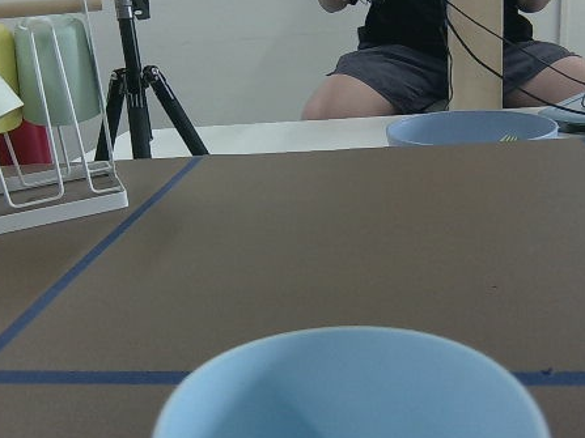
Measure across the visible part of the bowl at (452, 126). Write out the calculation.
True size ≈ 19.7 cm
Edge pixels: (386, 131), (555, 121)
Size in pixels = √((555 − 386)² + (131 − 121)²) = 169 px
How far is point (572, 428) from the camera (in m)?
0.223
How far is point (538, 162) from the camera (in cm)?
54.2
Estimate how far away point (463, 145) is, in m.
0.618
